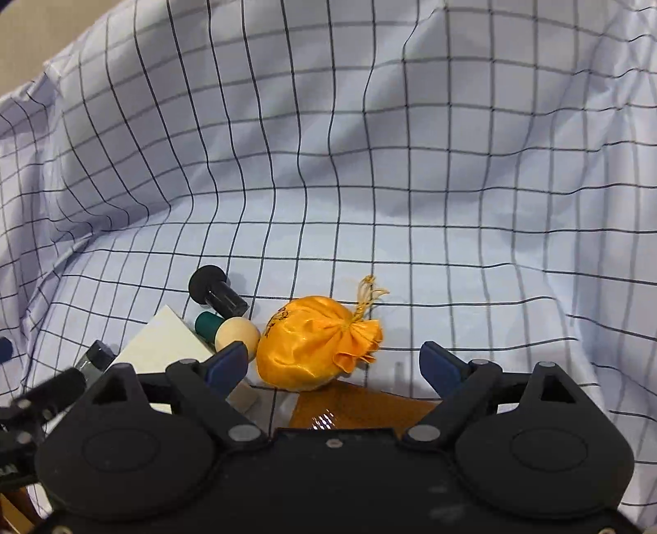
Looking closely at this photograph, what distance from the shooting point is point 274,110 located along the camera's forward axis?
226mm

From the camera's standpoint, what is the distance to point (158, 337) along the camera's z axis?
194 millimetres

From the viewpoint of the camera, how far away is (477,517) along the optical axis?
0.107 ft

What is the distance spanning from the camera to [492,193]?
23.1 cm

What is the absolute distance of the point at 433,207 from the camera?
0.256 metres

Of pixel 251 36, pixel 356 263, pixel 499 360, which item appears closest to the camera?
pixel 251 36

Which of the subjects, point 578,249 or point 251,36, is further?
point 578,249

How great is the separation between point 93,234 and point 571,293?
0.514 metres

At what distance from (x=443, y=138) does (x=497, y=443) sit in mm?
215

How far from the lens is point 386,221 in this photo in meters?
0.280

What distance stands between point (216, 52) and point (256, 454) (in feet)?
0.848

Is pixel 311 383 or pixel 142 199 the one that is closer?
pixel 311 383

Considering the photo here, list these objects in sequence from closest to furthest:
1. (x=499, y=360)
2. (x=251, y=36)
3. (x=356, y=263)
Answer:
(x=251, y=36), (x=499, y=360), (x=356, y=263)

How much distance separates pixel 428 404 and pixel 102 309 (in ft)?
1.078

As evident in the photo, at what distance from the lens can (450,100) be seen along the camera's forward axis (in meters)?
0.183

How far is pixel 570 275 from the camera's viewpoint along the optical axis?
0.222 metres

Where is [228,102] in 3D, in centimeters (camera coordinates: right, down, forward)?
(-9.1, -14.2, 21.8)

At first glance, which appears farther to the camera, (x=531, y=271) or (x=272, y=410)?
(x=531, y=271)

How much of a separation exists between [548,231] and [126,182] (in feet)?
1.337

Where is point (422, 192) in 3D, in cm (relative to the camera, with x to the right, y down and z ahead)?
(7.3, -6.7, 24.9)

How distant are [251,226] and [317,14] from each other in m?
0.206

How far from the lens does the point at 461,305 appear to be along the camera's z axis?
24.2 centimetres

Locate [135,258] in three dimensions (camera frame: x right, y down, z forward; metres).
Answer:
(-0.225, -0.015, 0.289)
